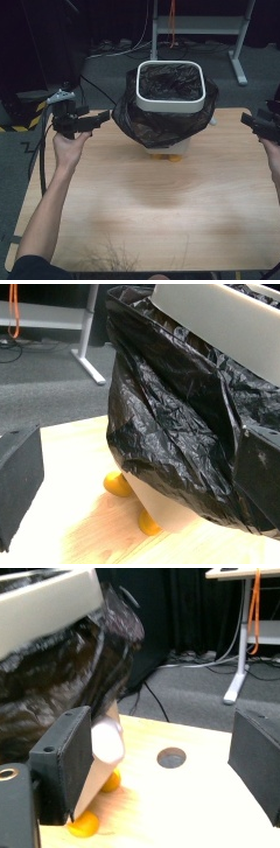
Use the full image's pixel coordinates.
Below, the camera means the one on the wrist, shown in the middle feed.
(1) Identify whichever of the bag at [192, 418] and the point at [54, 322] lies farther from the camera.
Solution: the point at [54, 322]
(2) Looking at this photo, what's the depth of the point at [76, 438]? Answer in m.
Solution: about 0.44m
(3) What distance separates the point at [217, 533] from the camera? Answer in m.
Solution: about 0.40m
(4) Does the point at [251, 388] lie farther from the camera than the point at [2, 490]?
Solution: yes
(5) The point at [97, 485] — depth? Answer in m.
Solution: about 0.39m
(6) How far is the point at [57, 545] from me, looking through this camera? Answer in m.
Solution: about 0.30m
